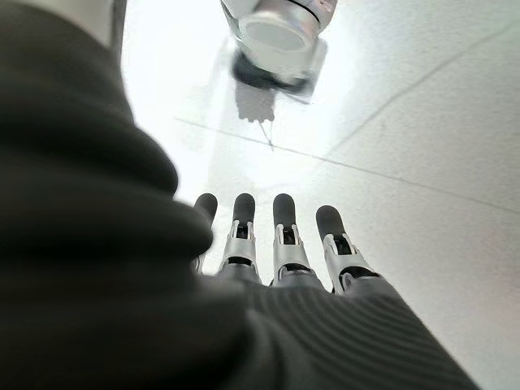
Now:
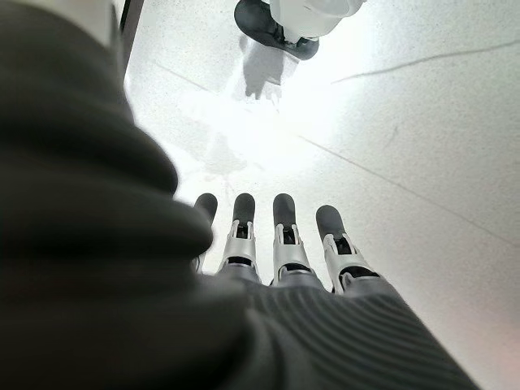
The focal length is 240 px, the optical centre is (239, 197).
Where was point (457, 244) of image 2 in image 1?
[479, 228]
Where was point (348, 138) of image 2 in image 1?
[338, 142]
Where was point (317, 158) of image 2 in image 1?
[312, 167]
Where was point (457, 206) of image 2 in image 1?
[468, 189]
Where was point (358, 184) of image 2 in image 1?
[360, 186]
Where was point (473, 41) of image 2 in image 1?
[438, 28]
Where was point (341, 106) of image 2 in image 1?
[325, 113]
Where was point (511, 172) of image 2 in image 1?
[513, 145]
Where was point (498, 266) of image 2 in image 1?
out of view
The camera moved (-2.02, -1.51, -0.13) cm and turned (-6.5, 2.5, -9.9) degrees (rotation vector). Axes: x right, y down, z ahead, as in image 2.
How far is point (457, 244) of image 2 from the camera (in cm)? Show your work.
Same point in image 1: (479, 228)
Lens distortion: small
Without the rotation = (479, 228) rotated by (6.5, -2.5, 9.9) degrees = (449, 238)
Shift in x = 449 - 457 = -8 px, too small to triangulate
Depth ~ 62.8 cm
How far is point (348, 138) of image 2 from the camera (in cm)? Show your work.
Same point in image 1: (338, 142)
Lens distortion: small
Without the rotation = (338, 142) rotated by (6.5, -2.5, 9.9) degrees = (339, 131)
Shift in x = 339 - 348 = -9 px, too small to triangulate
Depth ~ 56.0 cm
